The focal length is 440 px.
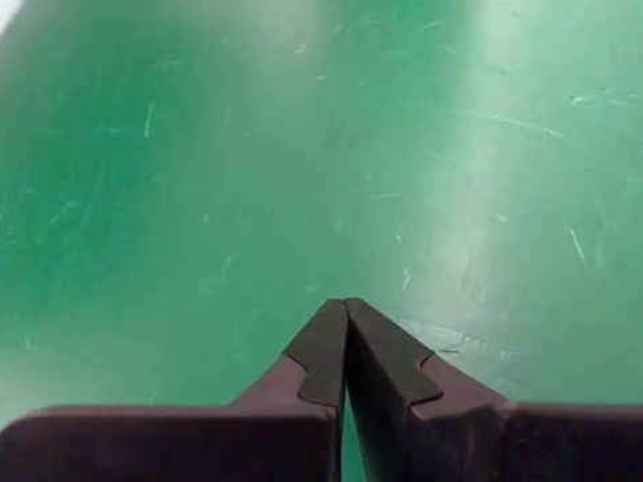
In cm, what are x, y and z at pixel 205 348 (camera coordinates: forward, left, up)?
(13.1, 3.5, -3.3)

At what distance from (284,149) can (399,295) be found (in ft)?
0.226

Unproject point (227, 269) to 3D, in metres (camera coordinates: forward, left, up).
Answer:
(0.141, 0.031, -0.009)

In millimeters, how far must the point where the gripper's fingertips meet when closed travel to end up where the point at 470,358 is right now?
35

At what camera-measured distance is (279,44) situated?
0.605ft

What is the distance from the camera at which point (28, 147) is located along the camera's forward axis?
0.609 ft

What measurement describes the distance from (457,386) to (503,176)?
93 millimetres

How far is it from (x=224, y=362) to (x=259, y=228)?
0.045 metres

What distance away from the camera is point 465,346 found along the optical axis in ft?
0.387

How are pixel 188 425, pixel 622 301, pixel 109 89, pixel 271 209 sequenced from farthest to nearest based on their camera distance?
1. pixel 109 89
2. pixel 271 209
3. pixel 622 301
4. pixel 188 425

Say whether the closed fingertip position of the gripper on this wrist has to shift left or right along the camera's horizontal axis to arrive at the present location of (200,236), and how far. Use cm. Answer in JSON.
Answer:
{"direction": "left", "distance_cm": 4.9}

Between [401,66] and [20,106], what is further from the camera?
[20,106]

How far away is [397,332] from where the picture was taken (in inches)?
3.25

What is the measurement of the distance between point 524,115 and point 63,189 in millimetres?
175

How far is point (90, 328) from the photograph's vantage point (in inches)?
5.55

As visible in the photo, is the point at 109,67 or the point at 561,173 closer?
the point at 561,173

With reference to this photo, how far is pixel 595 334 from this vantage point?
4.46 inches

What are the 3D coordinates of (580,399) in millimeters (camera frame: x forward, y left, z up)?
(107, -64, -39)

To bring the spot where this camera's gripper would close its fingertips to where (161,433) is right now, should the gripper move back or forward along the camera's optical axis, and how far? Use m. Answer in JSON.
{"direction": "back", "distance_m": 0.076}

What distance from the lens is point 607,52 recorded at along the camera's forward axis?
150 millimetres

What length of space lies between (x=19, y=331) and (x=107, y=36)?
0.487 ft

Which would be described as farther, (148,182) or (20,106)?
(20,106)

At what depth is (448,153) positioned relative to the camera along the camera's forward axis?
0.476 feet

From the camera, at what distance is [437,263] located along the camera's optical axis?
12.9 cm

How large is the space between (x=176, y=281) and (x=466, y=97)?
0.389 ft

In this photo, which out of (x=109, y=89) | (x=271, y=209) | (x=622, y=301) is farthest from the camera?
(x=109, y=89)

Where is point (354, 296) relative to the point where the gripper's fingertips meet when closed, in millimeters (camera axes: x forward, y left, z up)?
(20, -3, 4)
